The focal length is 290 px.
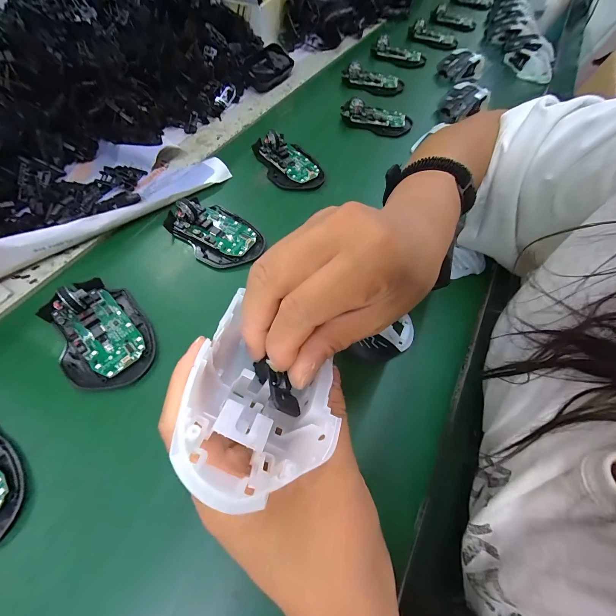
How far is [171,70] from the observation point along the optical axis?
443 millimetres

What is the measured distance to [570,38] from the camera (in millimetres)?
916

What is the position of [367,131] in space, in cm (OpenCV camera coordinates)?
(9.6, -28.7, 46.6)

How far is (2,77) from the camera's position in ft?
1.13

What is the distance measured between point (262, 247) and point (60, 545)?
0.953 ft

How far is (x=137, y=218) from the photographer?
33.1 cm

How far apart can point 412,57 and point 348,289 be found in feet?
2.50

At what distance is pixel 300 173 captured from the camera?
0.39 meters

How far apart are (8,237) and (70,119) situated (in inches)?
8.49

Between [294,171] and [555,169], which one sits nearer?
[555,169]

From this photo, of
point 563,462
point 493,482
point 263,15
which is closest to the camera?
point 563,462

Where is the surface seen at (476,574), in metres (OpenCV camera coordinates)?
(0.096, 0.152, 0.164)

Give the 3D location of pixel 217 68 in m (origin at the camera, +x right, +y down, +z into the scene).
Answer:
(-0.154, -0.410, 0.492)

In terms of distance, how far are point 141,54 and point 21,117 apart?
0.613 feet

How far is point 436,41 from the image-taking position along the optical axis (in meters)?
0.69

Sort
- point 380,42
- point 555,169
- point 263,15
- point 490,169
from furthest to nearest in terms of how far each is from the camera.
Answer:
point 380,42, point 263,15, point 490,169, point 555,169

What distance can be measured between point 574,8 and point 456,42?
25.59 inches

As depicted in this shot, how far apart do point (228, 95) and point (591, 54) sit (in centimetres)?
129.3

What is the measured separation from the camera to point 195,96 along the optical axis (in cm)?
44.5

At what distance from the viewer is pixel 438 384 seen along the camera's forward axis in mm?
274

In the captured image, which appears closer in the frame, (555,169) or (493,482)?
(493,482)

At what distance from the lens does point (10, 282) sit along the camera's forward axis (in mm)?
284
